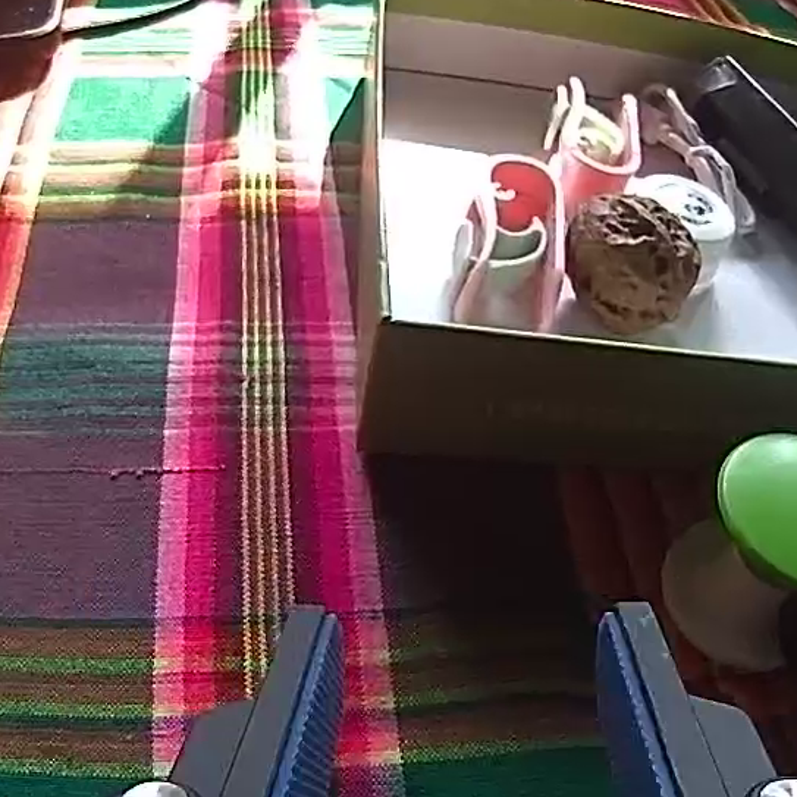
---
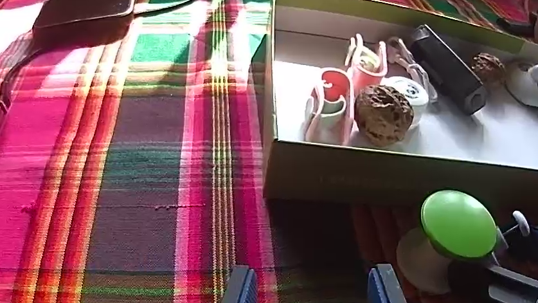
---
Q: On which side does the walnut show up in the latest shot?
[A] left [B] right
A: B
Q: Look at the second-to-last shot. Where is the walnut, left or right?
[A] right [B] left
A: A
